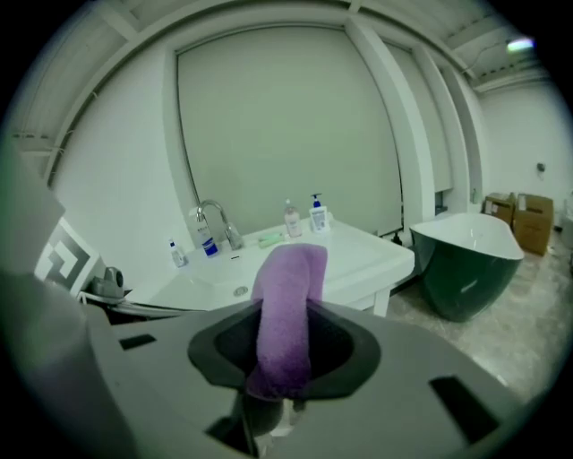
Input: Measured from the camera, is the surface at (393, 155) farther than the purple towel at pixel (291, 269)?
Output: yes
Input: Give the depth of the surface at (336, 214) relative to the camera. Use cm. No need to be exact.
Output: around 93 centimeters
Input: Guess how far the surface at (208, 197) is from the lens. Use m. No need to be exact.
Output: around 0.79 meters
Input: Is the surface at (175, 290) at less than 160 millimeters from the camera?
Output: no
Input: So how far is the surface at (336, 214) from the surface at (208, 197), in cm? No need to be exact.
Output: around 88 centimeters
